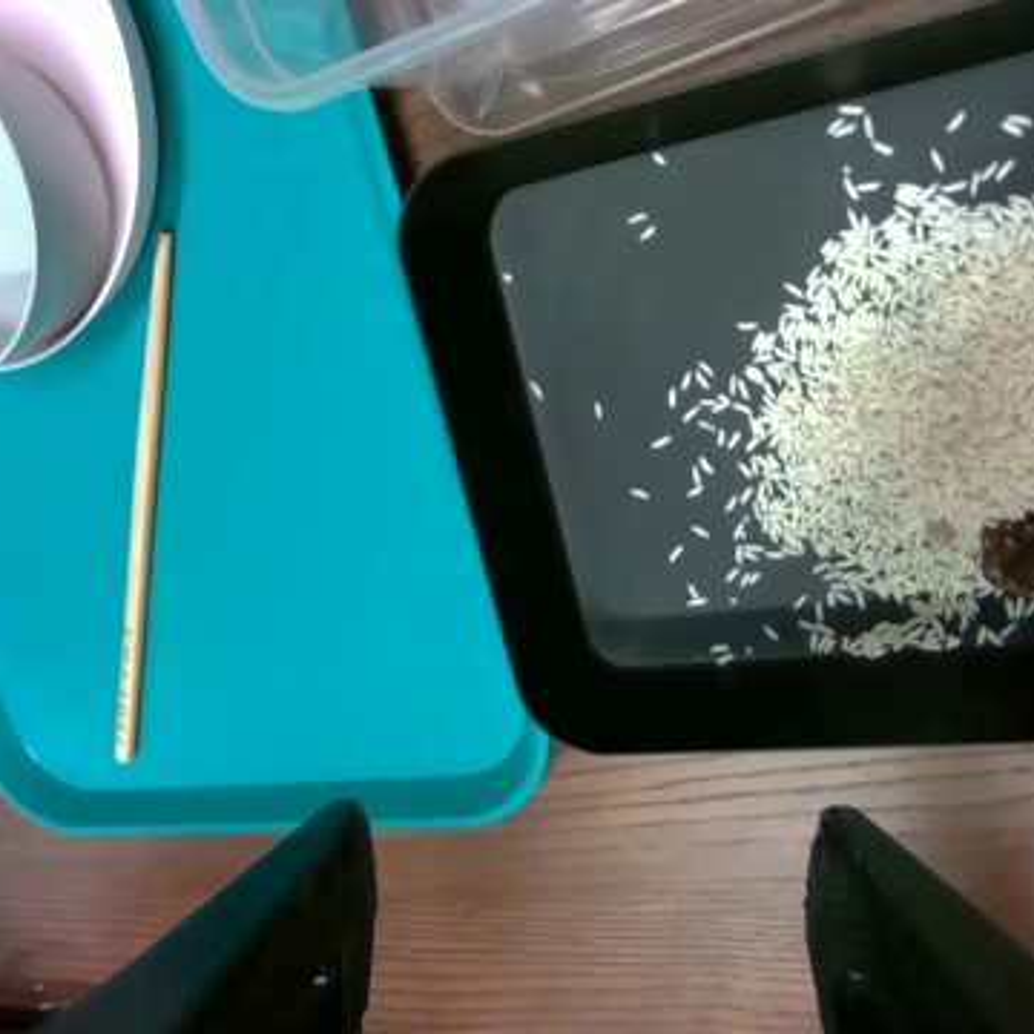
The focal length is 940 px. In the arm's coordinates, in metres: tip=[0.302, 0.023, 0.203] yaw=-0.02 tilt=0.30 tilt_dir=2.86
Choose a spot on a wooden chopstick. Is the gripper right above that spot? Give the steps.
Wooden chopstick: at (165, 254)
Spot straight below the gripper: (787, 403)
Gap right in the picture ≈ -0.220 m
Gap up in the picture ≈ 0.038 m
Picture right, in the arm's axes = (cos(yaw), sin(yaw)) = (cos(-0.02), sin(-0.02)) = (1.000, -0.020)
Picture up, in the arm's axes = (-sin(yaw), cos(yaw)) = (0.020, 1.000)
Move = gap right × picture right + gap up × picture up = -0.220 × (1.000, -0.020) + 0.038 × (0.020, 1.000) = (-0.219, 0.042) m
Goal = tip + move = (0.302, 0.023) + (-0.219, 0.042) = (0.083, 0.065) m
Length of the move = √((-0.219)² + 0.042²) = 0.223 m
Lined up (within 0.02 m)? 0.223 ≥ 0.02, so no
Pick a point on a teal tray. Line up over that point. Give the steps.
Teal tray: at (328, 673)
Spot straight below the gripper: (787, 403)
Gap right in the picture ≈ -0.171 m
Gap up in the picture ≈ -0.124 m
Picture right, in the arm's axes = (cos(yaw), sin(yaw)) = (cos(-0.02), sin(-0.02)) = (1.000, -0.020)
Picture up, in the arm's axes = (-sin(yaw), cos(yaw)) = (0.020, 1.000)
Move = gap right × picture right + gap up × picture up = -0.171 × (1.000, -0.020) + (-0.124) × (0.020, 1.000) = (-0.173, -0.121) m
Goal = tip + move = (0.302, 0.023) + (-0.173, -0.121) = (0.129, -0.098) m
Length of the move = √((-0.173)² + (-0.121)²) = 0.211 m
Lined up already (within 0.02 m)? 0.211 ≥ 0.02, so no
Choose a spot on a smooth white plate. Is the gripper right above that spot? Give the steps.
Smooth white plate: at (87, 73)
Spot straight below the gripper: (787, 403)
Gap right in the picture ≈ -0.236 m
Gap up in the picture ≈ 0.095 m
Picture right, in the arm's axes = (cos(yaw), sin(yaw)) = (cos(-0.02), sin(-0.02)) = (1.000, -0.020)
Picture up, in the arm's axes = (-sin(yaw), cos(yaw)) = (0.020, 1.000)
Move = gap right × picture right + gap up × picture up = -0.236 × (1.000, -0.020) + 0.095 × (0.020, 1.000) = (-0.234, 0.100) m
Goal = tip + move = (0.302, 0.023) + (-0.234, 0.100) = (0.068, 0.123) m
Length of the move = √((-0.234)² + 0.100²) = 0.254 m
Lined up (within 0.02 m)? 0.254 ≥ 0.02, so no
